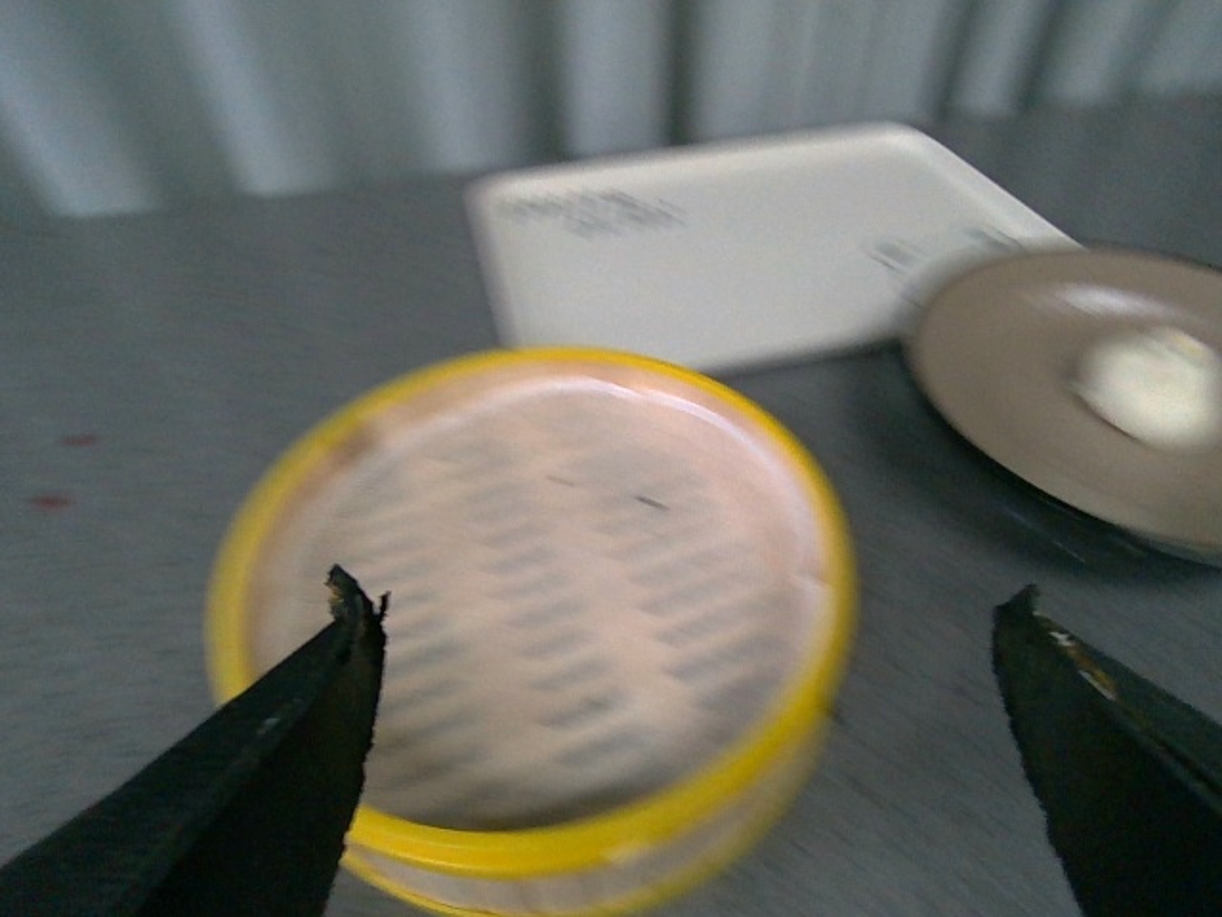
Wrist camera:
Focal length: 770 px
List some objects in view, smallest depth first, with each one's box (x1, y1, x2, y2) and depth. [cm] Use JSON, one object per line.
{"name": "yellow rimmed bowl", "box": [206, 350, 855, 915], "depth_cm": 29.7}
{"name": "white round object", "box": [1073, 327, 1222, 449], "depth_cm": 36.5}
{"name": "brown plate", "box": [907, 250, 1222, 554], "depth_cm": 39.1}

